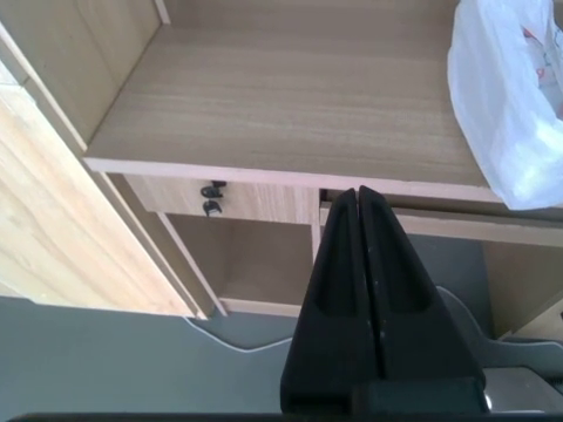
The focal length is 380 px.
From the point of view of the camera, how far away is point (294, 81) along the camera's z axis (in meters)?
0.62

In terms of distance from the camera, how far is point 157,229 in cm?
77.7

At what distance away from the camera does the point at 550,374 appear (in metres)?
1.01

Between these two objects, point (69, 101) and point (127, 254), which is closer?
point (69, 101)

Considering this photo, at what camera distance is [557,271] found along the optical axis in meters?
0.78

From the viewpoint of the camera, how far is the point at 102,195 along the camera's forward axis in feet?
2.09

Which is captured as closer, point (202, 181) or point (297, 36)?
point (202, 181)

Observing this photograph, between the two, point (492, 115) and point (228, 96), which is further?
point (228, 96)

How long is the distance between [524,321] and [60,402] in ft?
4.12

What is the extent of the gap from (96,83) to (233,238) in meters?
0.66

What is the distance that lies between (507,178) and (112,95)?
57.5 cm

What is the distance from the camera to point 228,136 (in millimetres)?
558

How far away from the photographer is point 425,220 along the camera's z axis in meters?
0.59

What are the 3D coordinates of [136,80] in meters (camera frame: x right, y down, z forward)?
(-0.233, -0.212, 0.647)

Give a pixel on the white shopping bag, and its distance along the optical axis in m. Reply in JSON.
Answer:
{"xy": [511, 106], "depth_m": 0.409}

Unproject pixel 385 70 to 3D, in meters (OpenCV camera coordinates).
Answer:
(0.172, -0.232, 0.625)

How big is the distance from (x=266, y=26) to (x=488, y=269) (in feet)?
3.25

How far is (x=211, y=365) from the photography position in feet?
3.67
